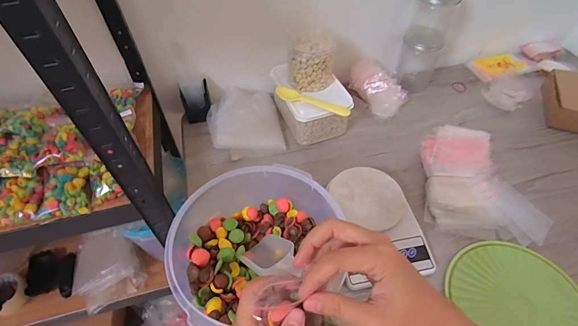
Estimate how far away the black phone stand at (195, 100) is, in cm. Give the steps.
Edges: (192, 84), (203, 122)
Real size across the line of sight: about 9.0 cm
Size in pixels = sqrt((203 - 192)^2 + (122 - 84)^2) = 40 px
Focal length: about 330 px
Distance = focal length * real size / size in pixels = 330 * 9.0 / 40 = 74.2 cm
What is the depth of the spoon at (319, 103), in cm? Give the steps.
Edges: (275, 91), (350, 113)
Real size across the line of sight: about 15.7 cm
Size in pixels = sqrt((350 - 275)^2 + (113 - 91)^2) = 78 px
Distance = focal length * real size / size in pixels = 330 * 15.7 / 78 = 66.4 cm
